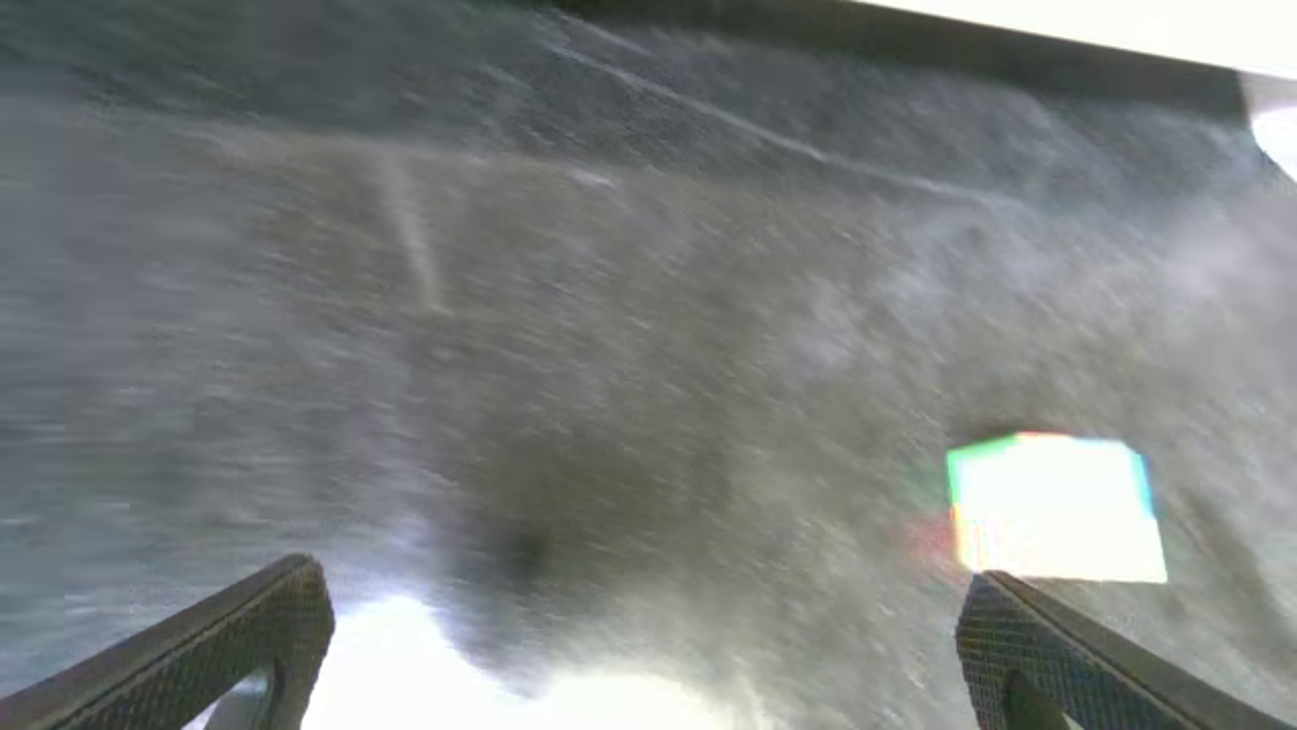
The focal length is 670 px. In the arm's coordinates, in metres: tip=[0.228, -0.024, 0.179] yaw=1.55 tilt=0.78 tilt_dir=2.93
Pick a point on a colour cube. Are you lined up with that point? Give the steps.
Colour cube: pixel (1054, 505)
Spot straight below the gripper: (565, 561)
Gap right in the picture ≈ 0.216 m
Gap up in the picture ≈ 0.029 m
Picture right, in the arm's axes = (cos(yaw), sin(yaw)) = (cos(1.55), sin(1.55)) = (0.021, 1.000)
Picture up, in the arm's axes = (-sin(yaw), cos(yaw)) = (-1.000, 0.021)
Move = gap right * picture right + gap up * picture up = 0.216 * (0.021, 1.000) + 0.029 * (-1.000, 0.021) = (-0.024, 0.217) m
New position = tip + move = (0.228, -0.024) + (-0.024, 0.217) = (0.204, 0.193) m
Distance to move = sqrt((-0.024)^2 + 0.217^2) = 0.218 m
Lined up (within 0.02 m)? 0.218 >= 0.02, so no
